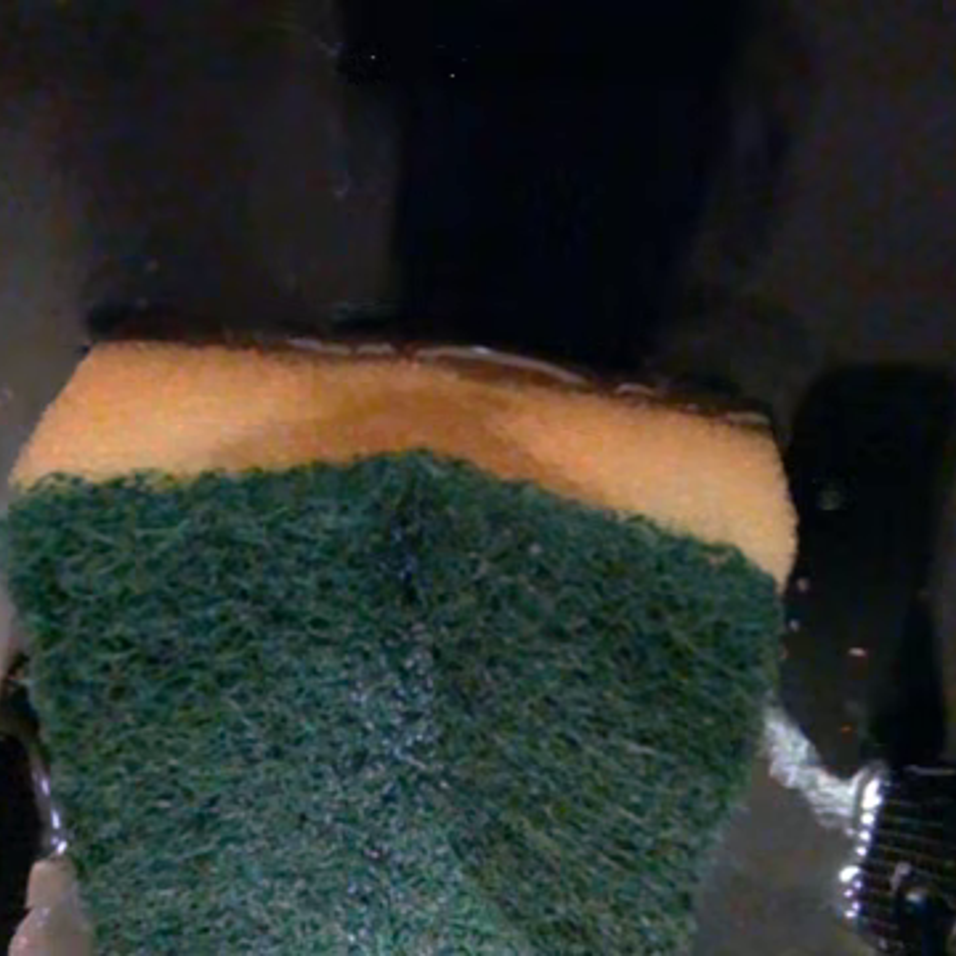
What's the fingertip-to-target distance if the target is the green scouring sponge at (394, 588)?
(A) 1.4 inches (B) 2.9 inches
A
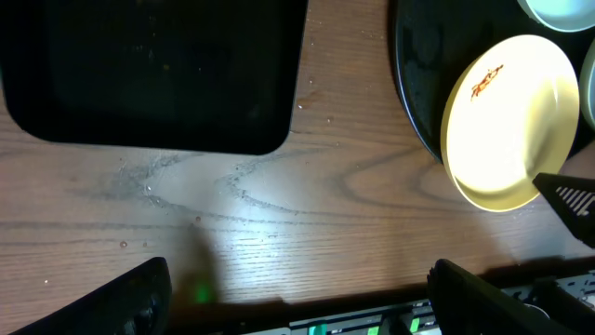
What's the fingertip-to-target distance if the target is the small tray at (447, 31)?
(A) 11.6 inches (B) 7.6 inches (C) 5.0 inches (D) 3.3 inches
A
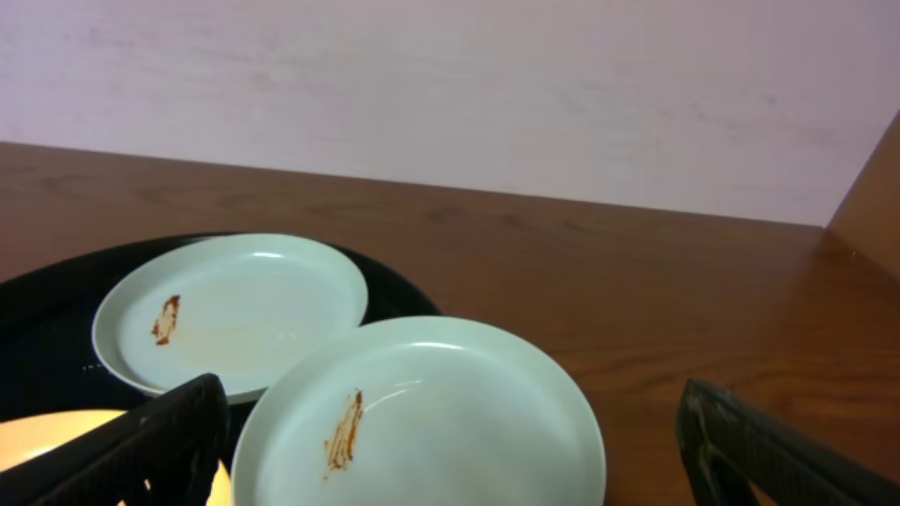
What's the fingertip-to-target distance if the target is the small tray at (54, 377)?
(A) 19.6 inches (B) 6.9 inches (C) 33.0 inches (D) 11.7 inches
D
